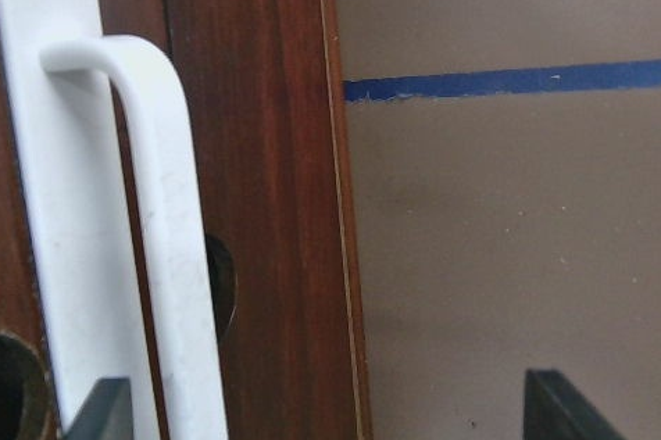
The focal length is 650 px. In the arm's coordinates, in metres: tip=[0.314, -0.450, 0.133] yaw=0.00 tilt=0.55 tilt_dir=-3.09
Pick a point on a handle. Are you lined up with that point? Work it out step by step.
Handle: at (61, 67)
Going straight down, the gripper lands at: (470, 252)
Offset right in the image ~ -0.048 m
Offset up in the image ~ 0.080 m
Image right, in the arm's axes = (cos(yaw), sin(yaw)) = (cos(0.00), sin(0.00)) = (1.000, 0.000)
Image up, in the arm's axes = (-sin(yaw), cos(yaw)) = (0.000, 1.000)
Move = offset right * image right + offset up * image up = -0.048 * (1.000, 0.000) + 0.080 * (0.000, 1.000) = (-0.048, 0.080) m
New position = tip + move = (0.314, -0.450) + (-0.048, 0.080) = (0.266, -0.370) m
Length of the move = sqrt((-0.048)**2 + 0.080**2) = 0.093 m
Lined up (within 0.02 m)? 0.093 >= 0.02, so no
